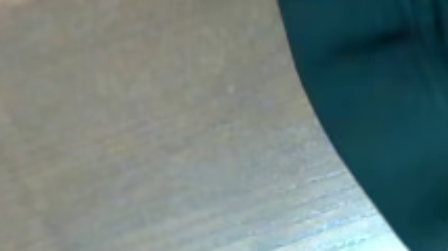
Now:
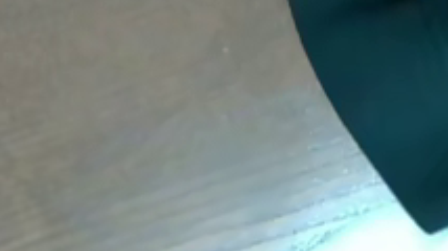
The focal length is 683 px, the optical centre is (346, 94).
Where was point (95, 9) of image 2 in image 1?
[110, 51]
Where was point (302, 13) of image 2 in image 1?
[302, 54]
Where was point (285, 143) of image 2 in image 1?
[286, 175]
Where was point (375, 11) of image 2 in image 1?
[369, 52]
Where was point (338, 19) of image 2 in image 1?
[334, 60]
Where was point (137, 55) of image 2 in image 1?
[148, 94]
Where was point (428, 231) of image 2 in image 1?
out of view
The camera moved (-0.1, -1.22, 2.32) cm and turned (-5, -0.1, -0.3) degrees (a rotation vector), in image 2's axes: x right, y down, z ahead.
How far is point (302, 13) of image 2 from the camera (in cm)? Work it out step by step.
Match in image 1: (302, 54)
Lens distortion: small
Without the rotation = (302, 54) rotated by (5, 0.1, 0.3) degrees = (303, -6)
Parallax in y = -6 − 13 = -19 px
Pixels from centre = -6 − 94 = -100 px
Depth = (focal length × move down − pixels from centre × move ahead) ÷ parallax = (683 × (-1.22) − (-100) × 2.32) ÷ (-19) = (-833.26 − (-232)) ÷ (-19) = -601.26 ÷ (-19) = 31.6 cm
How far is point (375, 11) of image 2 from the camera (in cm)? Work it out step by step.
Match in image 1: (369, 52)
Lens distortion: small
Without the rotation = (369, 52) rotated by (5, 0.1, 0.3) degrees = (371, -8)
Parallax in y = -8 − 11 = -19 px
Pixels from centre = -8 − 94 = -102 px
Depth = (focal length × move down − pixels from centre × move ahead) ÷ parallax = (683 × (-1.22) − (-102) × 2.32) ÷ (-19) = (-833.26 − (-236.64)) ÷ (-19) = -596.62 ÷ (-19) = 31.4 cm
